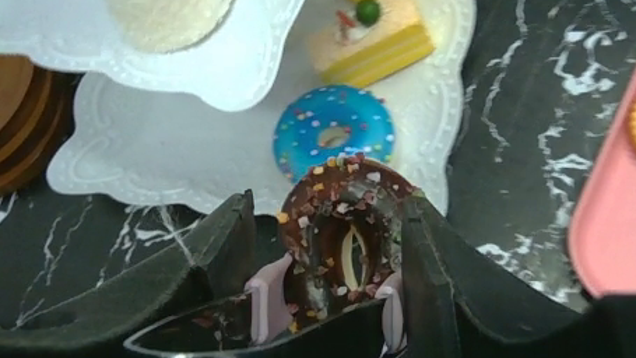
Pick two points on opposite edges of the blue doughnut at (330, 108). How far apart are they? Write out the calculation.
Physical size ≈ 6.3 cm
Edges: (273, 140), (390, 119)
Size in pixels = sqrt((390 - 273)^2 + (140 - 119)^2) = 119 px
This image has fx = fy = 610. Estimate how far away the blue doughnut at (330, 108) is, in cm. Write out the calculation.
Distance from the camera = focal length * physical size / size in pixels = 610 * 6.3 / 119 = 32.3 cm
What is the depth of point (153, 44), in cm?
23.1
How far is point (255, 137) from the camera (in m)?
0.361
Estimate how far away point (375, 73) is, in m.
0.341
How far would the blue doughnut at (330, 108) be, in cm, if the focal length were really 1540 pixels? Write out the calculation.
Distance from the camera = focal length * physical size / size in pixels = 1540 * 6.3 / 119 = 81.5 cm
